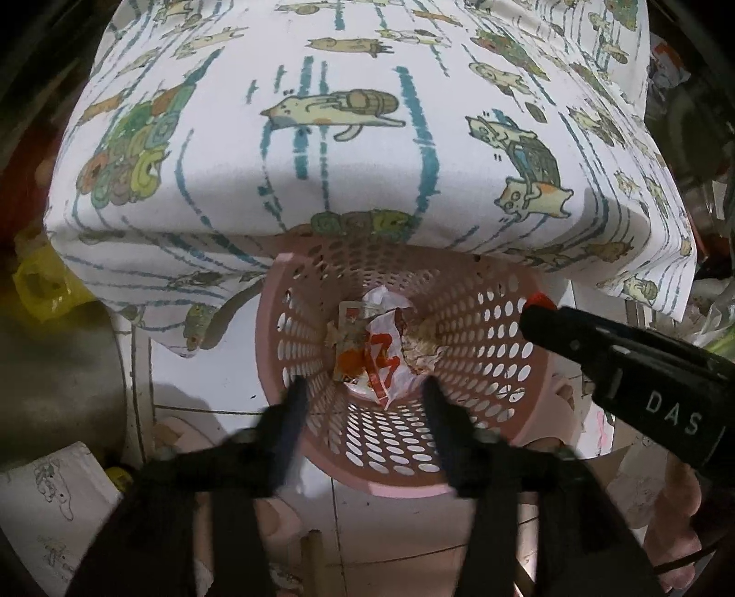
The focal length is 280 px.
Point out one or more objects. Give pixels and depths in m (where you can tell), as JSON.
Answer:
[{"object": "metal pot", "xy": [60, 368]}, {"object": "white cat-print cloth", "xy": [349, 138], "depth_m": 0.084}, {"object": "red cup", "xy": [540, 301]}, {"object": "pink perforated waste basket", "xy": [483, 349], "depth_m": 0.301}, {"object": "yellow bag", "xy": [42, 285]}]

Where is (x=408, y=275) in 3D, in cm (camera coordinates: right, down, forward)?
(5.6, -4.4, 35.8)

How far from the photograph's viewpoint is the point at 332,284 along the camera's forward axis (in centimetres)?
34.4

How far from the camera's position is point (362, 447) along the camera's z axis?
9.01 inches

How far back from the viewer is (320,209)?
0.337 ft

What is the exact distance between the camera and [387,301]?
394 millimetres

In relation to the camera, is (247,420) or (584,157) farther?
(247,420)

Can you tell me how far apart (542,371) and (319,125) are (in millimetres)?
239

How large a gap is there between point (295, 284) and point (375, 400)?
22.9 cm

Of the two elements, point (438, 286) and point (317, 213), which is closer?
point (317, 213)

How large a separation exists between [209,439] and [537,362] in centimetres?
44.5

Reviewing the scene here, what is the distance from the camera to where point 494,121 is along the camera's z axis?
97mm

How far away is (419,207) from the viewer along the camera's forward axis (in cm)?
10.1

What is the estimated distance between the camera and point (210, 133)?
3.13 inches

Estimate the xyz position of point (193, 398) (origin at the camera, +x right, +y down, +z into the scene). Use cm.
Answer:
(-26.5, 13.9, 36.2)

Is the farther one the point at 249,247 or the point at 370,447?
the point at 370,447

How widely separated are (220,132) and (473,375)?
321 mm

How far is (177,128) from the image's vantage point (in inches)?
3.10
